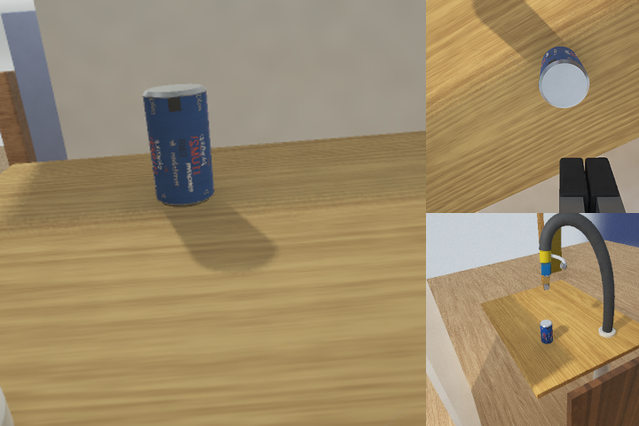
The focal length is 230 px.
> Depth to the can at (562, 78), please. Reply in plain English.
Judging by eye, the can at (562, 78) is 11.3 inches from the camera.
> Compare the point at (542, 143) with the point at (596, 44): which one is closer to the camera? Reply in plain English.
Looking at the point at (542, 143) and the point at (596, 44), the camera sits closer to the point at (596, 44).
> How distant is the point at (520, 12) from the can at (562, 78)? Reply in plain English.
The segment joining the can at (562, 78) and the point at (520, 12) has a length of 6.2 inches.
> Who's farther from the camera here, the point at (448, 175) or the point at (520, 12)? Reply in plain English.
In terms of distance to the camera, between the point at (448, 175) and the point at (520, 12) the larger belongs to the point at (448, 175).
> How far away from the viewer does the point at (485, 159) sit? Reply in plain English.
The point at (485, 159) sits 19.3 inches from the camera.
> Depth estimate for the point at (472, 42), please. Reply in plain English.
Judging by eye, the point at (472, 42) is 15.7 inches from the camera.
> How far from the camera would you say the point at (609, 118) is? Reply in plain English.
The z-distance from the camera to the point at (609, 118) is 17.2 inches.
